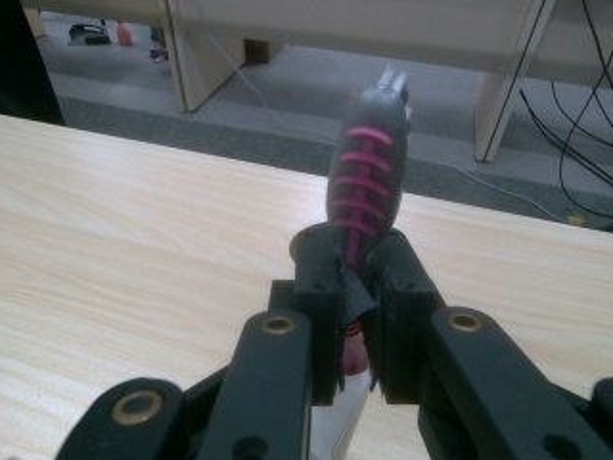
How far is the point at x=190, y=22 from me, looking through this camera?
~1.48 m.
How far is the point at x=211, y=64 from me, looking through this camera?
~1.75 m.
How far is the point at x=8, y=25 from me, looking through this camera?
~1.17 m.
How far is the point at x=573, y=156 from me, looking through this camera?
~1.56 m.
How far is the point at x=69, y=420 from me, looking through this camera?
~0.21 m.
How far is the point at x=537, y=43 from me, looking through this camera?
~1.20 m.
